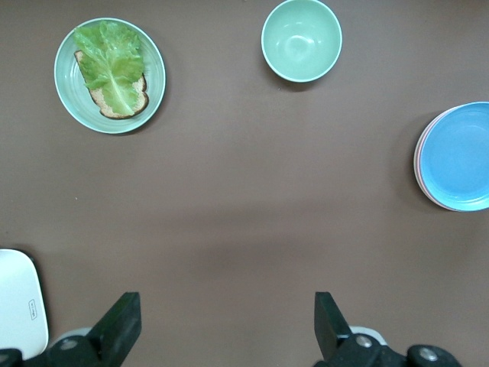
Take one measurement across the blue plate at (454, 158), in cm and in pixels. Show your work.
True size ≈ 18.3 cm
Edges: (454, 109), (454, 209)
Apparent size = 209 - 109 = 100 px
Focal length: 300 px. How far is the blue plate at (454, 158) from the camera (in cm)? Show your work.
Depth = focal length × true size / apparent size = 300 × 18.3 / 100 = 54.9 cm
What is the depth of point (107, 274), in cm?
60.0
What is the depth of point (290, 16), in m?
0.512
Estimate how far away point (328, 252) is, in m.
0.589
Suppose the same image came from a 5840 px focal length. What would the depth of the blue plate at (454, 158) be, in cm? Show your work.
Depth = focal length × true size / apparent size = 5840 × 18.3 / 100 = 1068.7 cm
